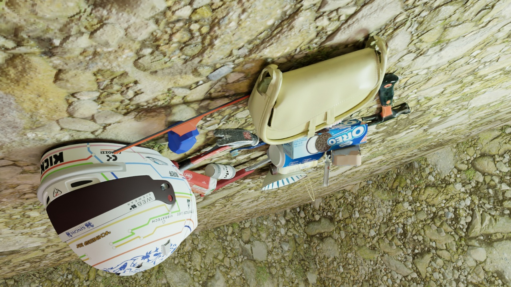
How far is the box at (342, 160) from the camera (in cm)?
102.3
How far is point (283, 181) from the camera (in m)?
1.30
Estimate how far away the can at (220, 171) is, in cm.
107.0
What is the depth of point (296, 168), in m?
1.22
